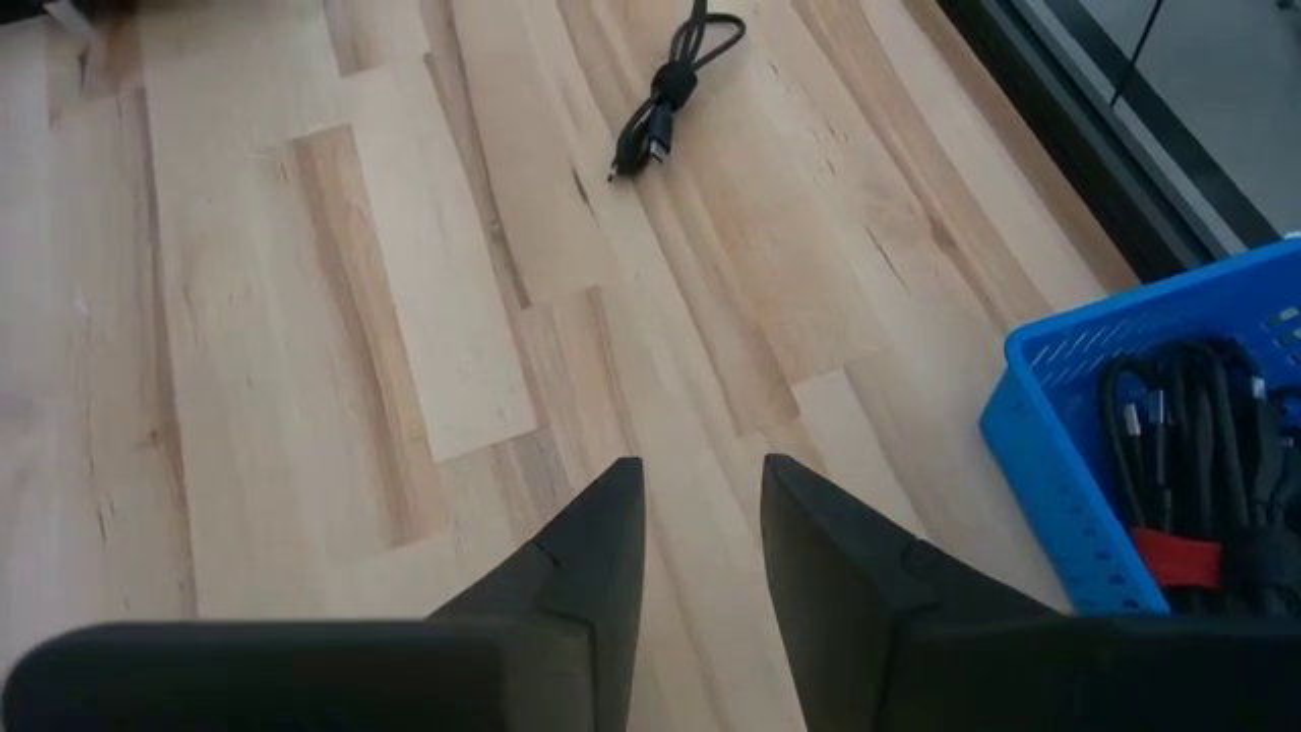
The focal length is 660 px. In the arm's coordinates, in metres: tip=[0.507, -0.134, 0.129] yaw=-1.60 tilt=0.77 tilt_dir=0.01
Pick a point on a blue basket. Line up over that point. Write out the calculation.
Blue basket: pixel (1234, 297)
Where the gripper would land: (692, 574)
Error right in the picture ≈ 0.181 m
Error up in the picture ≈ 0.081 m
Picture right, in the arm's axes = (cos(yaw), sin(yaw)) = (cos(-1.60), sin(-1.60)) = (-0.029, -1.000)
Picture up, in the arm's axes = (-sin(yaw), cos(yaw)) = (1.000, -0.029)
Move = error right · picture right + error up · picture up = 0.181 · (-0.029, -1.000) + 0.081 · (1.000, -0.029) = (0.076, -0.183) m
Goal = tip + move = (0.507, -0.134) + (0.076, -0.183) = (0.583, -0.317) m
Length of the move = √(0.076² + (-0.183)²) = 0.198 m
Lined up before the move (within 0.02 m)? 0.198 ≥ 0.02, so no
